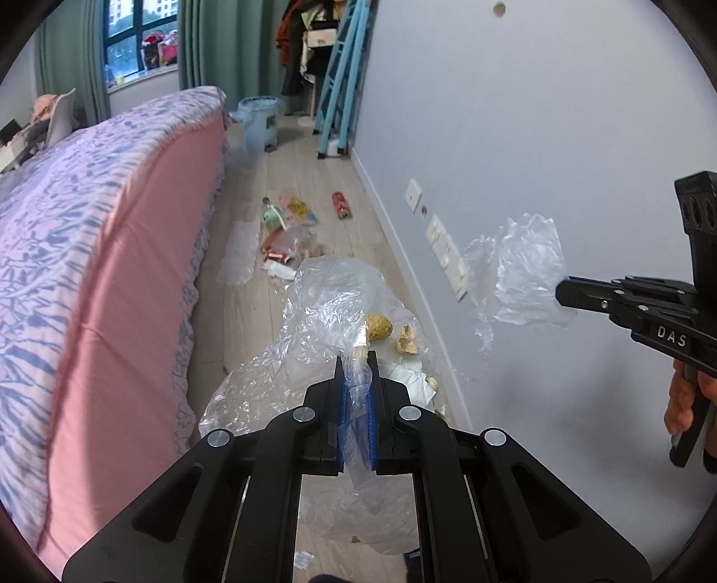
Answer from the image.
the depth at pixel (340,370) in mm?
Answer: 104 mm.
depth from camera for pixel (250,459)
Give it in mm.
Answer: 67 mm.
I'd like to know which is nearer the camera: pixel (282,424) or pixel (149,219).
Answer: Pixel (282,424).
Which one is closer to the lens, pixel (269,77) or pixel (149,278), in this image?
Answer: Pixel (149,278).
If you stretched a string from pixel (149,219) straight to pixel (282,424), how long would it be in mm?
Answer: 732 mm.
Find the depth of pixel (321,401). Give it in mm.
Answer: 91 mm.
